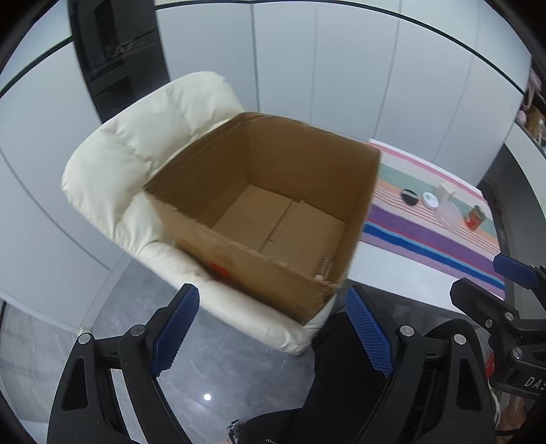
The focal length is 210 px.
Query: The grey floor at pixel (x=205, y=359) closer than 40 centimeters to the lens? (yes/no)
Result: No.
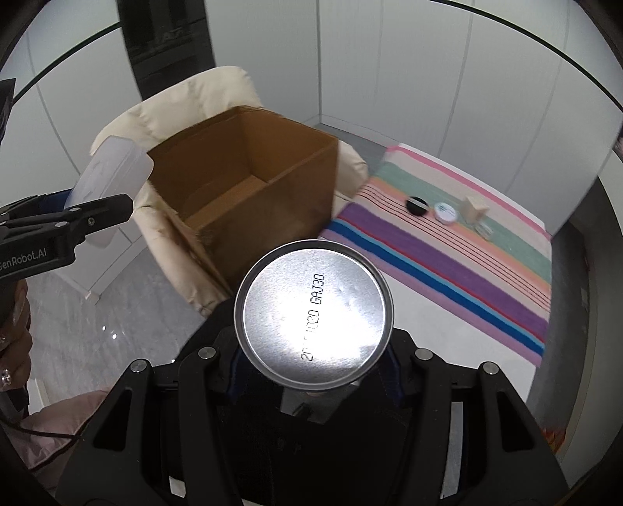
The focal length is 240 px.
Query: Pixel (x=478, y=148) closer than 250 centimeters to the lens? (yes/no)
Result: Yes.
